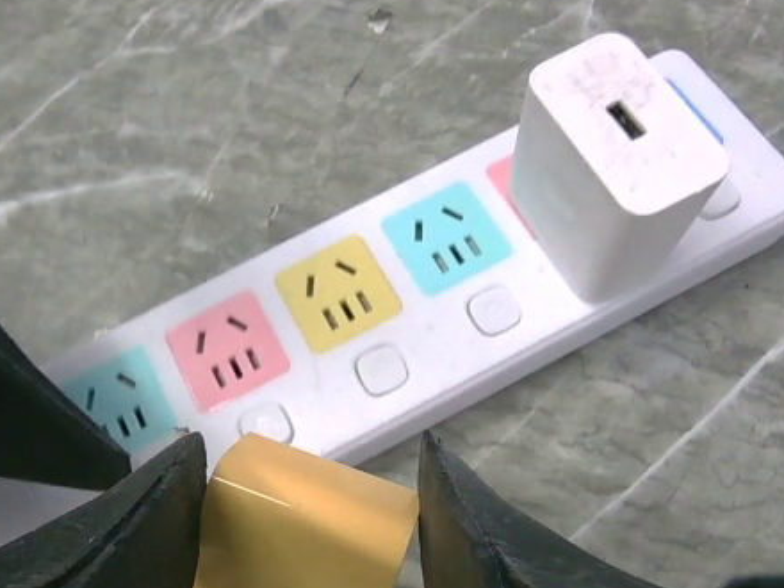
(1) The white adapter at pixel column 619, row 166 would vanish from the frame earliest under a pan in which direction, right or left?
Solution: left
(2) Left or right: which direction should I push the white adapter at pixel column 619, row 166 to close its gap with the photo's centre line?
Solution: left
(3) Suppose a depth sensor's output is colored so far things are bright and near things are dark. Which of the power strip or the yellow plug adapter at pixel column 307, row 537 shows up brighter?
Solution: the power strip
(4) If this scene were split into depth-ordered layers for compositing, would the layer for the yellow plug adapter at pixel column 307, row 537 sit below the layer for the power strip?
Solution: no
